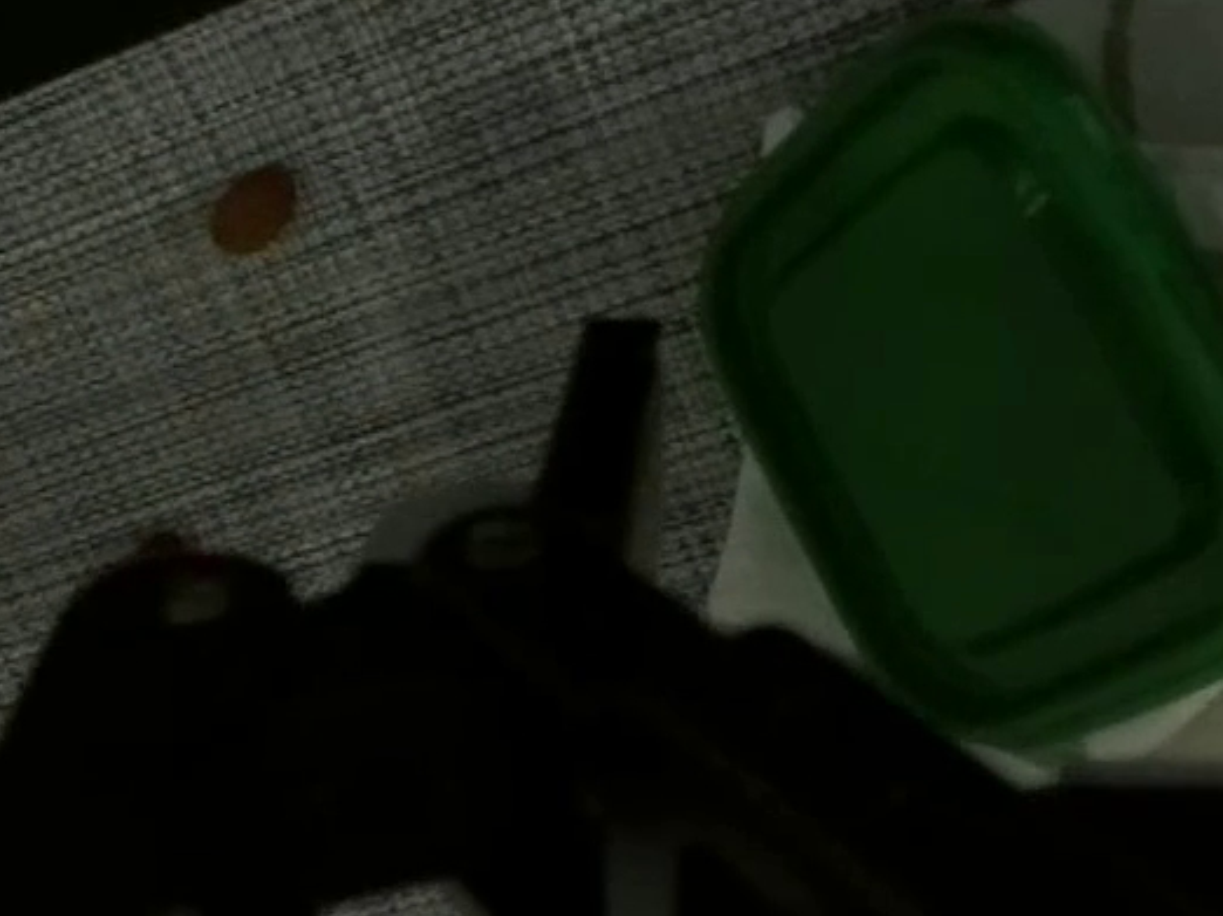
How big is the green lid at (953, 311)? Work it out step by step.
Physical size ≈ 8.8 cm
Edges: (830, 96), (1173, 696)
Size in pixels = sqrt((1173 - 830)^2 + (696 - 96)^2) = 691 px
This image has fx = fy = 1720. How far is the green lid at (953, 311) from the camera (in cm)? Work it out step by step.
Distance from the camera = focal length * physical size / size in pixels = 1720 * 8.8 / 691 = 21.9 cm
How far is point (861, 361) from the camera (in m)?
0.236
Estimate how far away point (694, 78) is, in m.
0.265
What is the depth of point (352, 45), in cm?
27.6
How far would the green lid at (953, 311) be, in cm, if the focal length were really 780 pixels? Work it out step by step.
Distance from the camera = focal length * physical size / size in pixels = 780 * 8.8 / 691 = 9.9 cm
